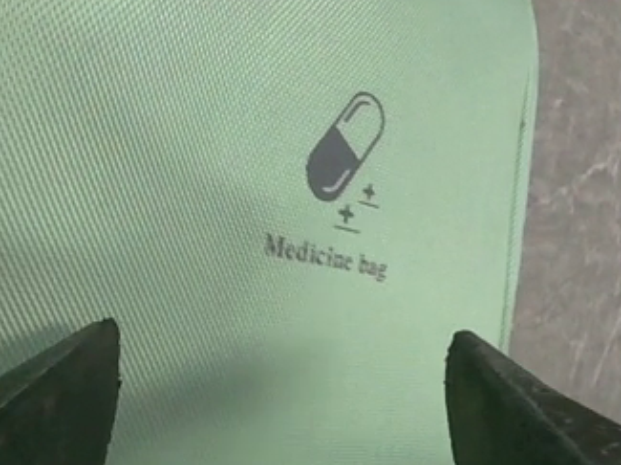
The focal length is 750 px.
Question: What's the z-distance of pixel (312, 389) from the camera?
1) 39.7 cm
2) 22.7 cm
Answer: 2

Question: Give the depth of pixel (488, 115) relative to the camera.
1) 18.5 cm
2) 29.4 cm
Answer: 2

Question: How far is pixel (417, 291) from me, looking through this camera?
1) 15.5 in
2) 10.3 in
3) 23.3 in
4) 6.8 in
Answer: 2

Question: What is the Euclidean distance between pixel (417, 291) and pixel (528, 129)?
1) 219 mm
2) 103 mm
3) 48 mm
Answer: 2

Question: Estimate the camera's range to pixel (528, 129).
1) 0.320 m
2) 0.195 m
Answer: 1

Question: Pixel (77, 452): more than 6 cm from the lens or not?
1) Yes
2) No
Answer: 1

